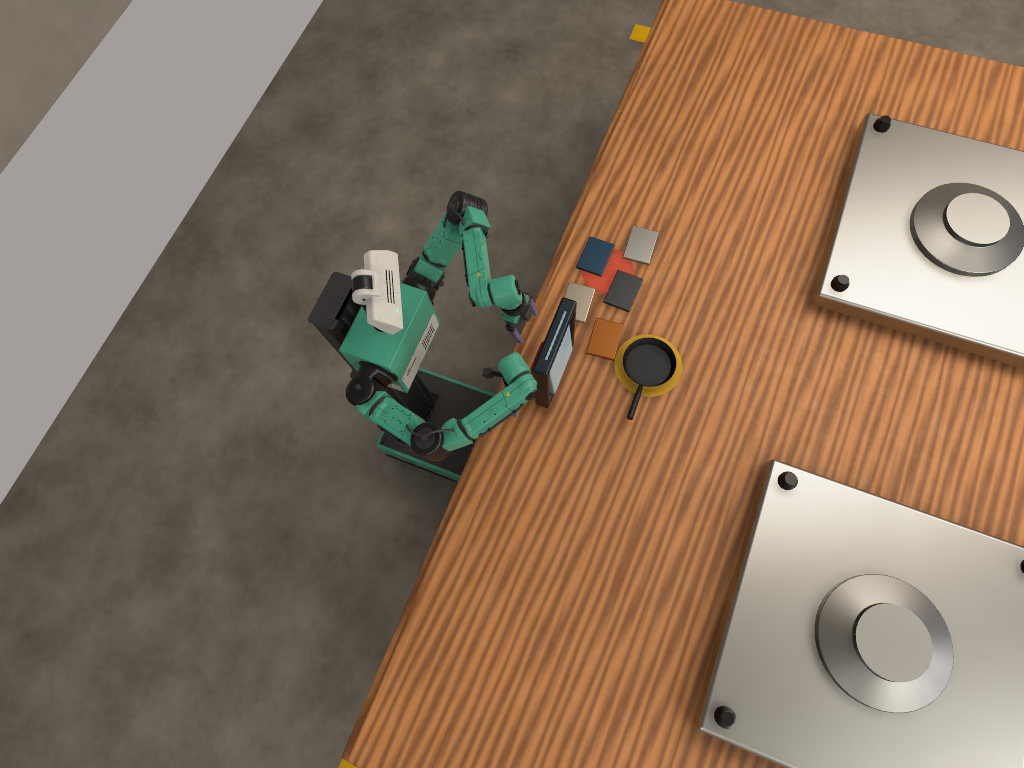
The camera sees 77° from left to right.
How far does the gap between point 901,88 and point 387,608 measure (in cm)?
297.3

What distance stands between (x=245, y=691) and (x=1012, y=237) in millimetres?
3341

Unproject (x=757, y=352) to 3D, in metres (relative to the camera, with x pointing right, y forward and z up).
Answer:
(0.842, 2.196, 0.108)

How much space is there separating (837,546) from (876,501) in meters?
0.189

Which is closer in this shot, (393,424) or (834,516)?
(393,424)

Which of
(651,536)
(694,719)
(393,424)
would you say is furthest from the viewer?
(651,536)

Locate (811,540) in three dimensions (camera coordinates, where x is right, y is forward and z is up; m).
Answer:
(0.891, 1.904, -0.466)

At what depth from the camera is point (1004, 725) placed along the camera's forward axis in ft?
5.633

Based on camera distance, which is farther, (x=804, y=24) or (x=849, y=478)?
(x=804, y=24)

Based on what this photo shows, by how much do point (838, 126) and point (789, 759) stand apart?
221.0 centimetres

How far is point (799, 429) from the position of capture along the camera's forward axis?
209.8cm

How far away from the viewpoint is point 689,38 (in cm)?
267.5

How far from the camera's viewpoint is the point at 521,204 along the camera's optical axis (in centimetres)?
337.3

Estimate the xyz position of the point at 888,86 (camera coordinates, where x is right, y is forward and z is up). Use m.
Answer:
(1.489, 2.531, 1.176)

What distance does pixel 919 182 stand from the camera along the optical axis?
7.502 ft

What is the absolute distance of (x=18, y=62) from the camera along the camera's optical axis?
3542 millimetres

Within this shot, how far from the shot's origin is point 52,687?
2.714 meters

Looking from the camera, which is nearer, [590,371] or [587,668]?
[587,668]

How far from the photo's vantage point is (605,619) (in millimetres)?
1941

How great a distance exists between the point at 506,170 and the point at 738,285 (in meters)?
1.644

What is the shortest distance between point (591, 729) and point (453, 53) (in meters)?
3.542

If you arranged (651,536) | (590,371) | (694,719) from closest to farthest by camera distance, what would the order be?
(694,719)
(651,536)
(590,371)

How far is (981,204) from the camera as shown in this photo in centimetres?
215.8
